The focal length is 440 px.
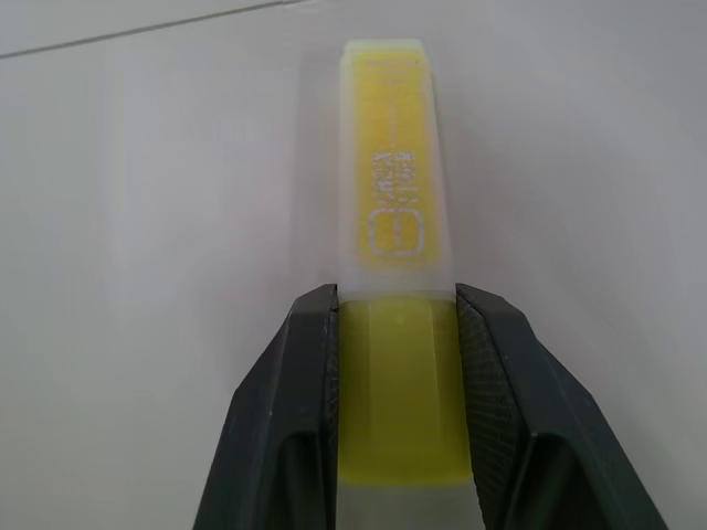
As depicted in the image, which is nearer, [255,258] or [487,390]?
[487,390]

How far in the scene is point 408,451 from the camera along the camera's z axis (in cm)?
7.6

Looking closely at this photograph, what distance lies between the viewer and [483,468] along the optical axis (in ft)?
0.227

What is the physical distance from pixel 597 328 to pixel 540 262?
2.0cm

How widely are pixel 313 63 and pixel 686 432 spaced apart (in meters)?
0.138

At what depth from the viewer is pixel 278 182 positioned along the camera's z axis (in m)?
0.120

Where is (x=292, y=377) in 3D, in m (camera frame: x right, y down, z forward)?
(-0.008, 0.016, 0.064)

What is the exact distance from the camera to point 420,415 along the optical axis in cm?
7.7

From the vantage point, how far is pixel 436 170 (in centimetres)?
9.7

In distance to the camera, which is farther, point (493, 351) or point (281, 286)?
point (281, 286)

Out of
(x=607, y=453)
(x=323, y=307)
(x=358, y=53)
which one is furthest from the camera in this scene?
(x=358, y=53)

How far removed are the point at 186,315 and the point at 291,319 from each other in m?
0.041

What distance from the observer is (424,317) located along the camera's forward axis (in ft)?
0.276

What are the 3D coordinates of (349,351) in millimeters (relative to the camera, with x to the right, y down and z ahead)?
(0, 16, 82)

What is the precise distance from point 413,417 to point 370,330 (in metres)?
0.017

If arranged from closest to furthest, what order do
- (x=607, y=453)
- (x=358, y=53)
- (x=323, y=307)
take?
(x=607, y=453)
(x=323, y=307)
(x=358, y=53)

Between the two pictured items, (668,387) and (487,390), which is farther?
(668,387)

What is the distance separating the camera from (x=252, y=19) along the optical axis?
0.149 metres

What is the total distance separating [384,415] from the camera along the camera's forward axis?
7.8 centimetres

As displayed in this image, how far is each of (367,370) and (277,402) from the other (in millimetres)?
24

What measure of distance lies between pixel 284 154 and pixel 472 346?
0.077 meters

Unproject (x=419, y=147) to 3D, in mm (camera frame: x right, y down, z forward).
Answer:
(16, -27, 99)

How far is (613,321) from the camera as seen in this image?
102mm
